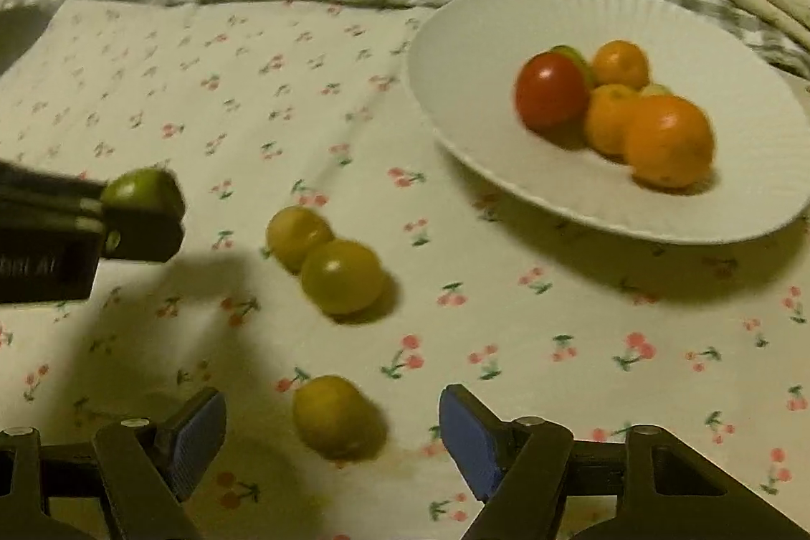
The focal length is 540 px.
Q1. Would the red fruit at pixel (548, 87) have to move rightward in the picture to reach its centre?
A1. no

Q2. Splitting the image down the middle, would the left piece hold less or more of the red fruit at pixel (548, 87) than the right piece?
A2. less

